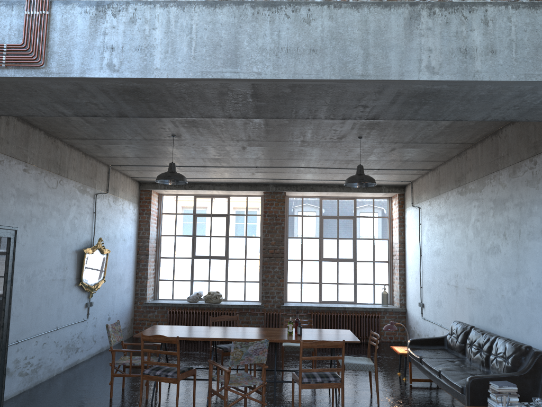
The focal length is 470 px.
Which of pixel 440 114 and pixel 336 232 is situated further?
pixel 336 232

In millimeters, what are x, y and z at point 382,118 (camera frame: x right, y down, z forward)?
(1137, -867, 4791)

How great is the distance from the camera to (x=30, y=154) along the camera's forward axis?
6929 mm

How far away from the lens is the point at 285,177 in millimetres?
11055

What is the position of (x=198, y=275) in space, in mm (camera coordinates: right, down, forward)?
(-1954, 1954, 12695)

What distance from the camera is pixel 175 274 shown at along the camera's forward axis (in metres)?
12.7

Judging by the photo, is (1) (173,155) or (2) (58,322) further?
(1) (173,155)

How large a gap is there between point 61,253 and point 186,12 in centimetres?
550

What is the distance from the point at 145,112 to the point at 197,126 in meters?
2.23

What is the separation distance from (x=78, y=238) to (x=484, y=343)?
6.88 m

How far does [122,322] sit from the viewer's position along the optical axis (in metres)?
11.0

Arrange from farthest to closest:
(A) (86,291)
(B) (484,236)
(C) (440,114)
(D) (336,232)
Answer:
(D) (336,232), (A) (86,291), (B) (484,236), (C) (440,114)

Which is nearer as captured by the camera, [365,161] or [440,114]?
[440,114]

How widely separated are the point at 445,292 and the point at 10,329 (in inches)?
287

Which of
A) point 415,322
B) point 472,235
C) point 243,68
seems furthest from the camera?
point 415,322

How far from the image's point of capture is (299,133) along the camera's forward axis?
7213 millimetres

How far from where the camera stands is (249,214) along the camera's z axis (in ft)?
42.1

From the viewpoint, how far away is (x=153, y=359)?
7.00 m

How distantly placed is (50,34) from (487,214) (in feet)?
20.4

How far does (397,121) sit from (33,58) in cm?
454

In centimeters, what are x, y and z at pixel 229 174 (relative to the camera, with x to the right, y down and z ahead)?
(-95, -67, 1084)

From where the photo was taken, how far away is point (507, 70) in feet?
12.3

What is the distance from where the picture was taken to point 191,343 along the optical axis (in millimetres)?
10935
